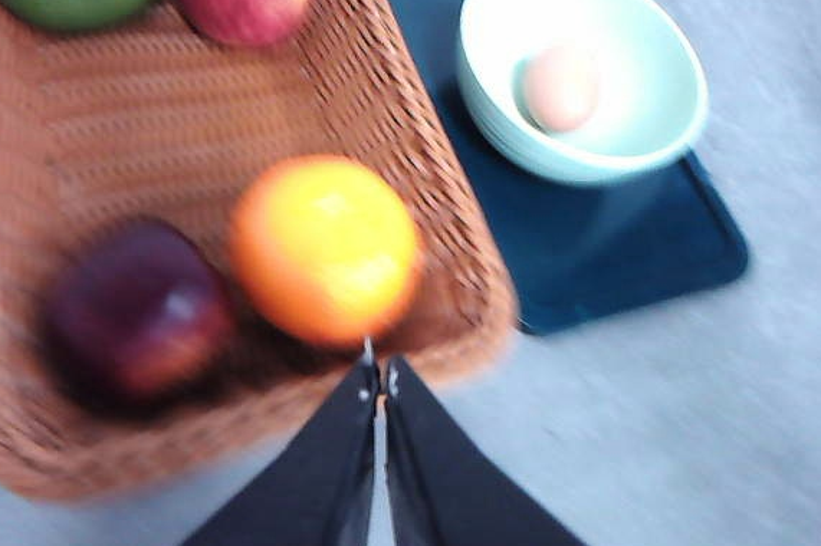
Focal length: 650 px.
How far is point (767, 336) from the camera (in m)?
0.367
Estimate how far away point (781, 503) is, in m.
0.322
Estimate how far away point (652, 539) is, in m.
0.299
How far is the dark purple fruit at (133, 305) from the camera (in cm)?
23.0
